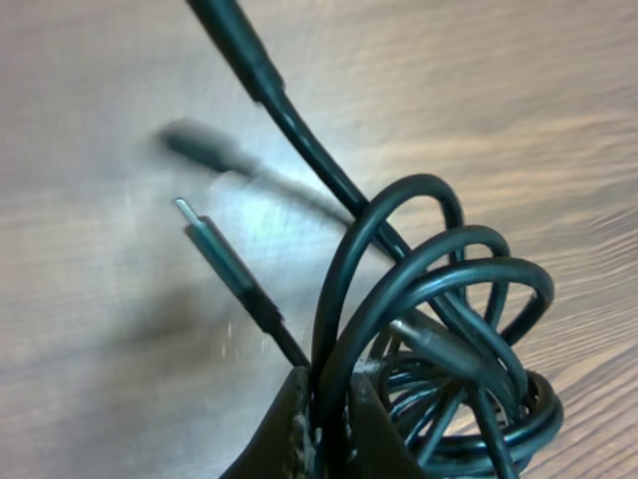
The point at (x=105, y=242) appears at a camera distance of 8.7 in.
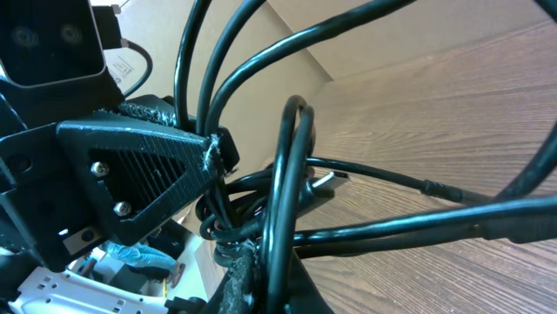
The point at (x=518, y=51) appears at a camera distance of 19.0 in.
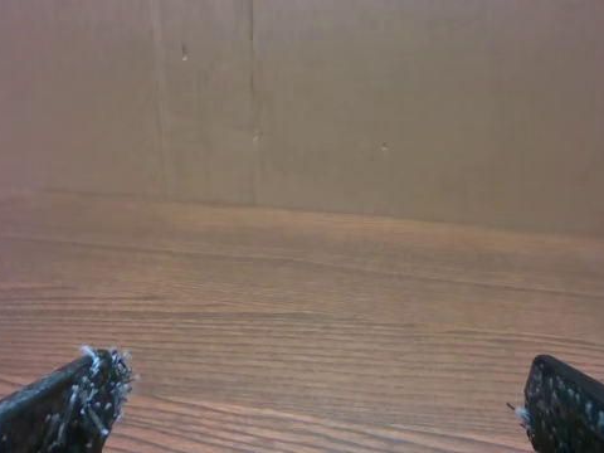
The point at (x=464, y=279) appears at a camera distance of 18.3 in.
